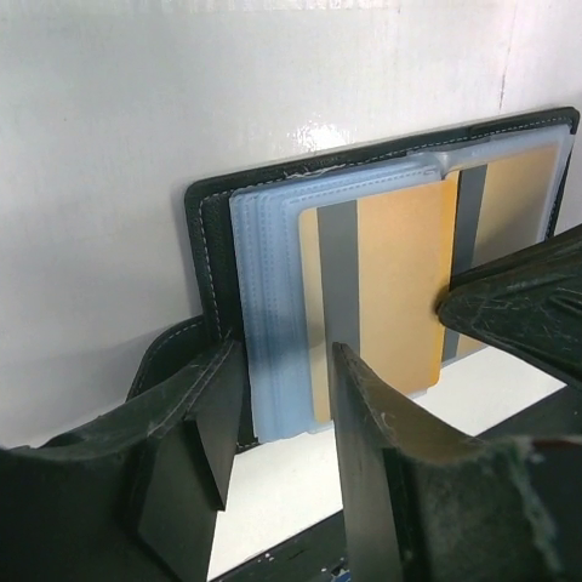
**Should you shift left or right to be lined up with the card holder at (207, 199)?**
Easy: left.

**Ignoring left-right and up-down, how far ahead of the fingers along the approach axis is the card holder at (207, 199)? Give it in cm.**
Around 2.0 centimetres to go.

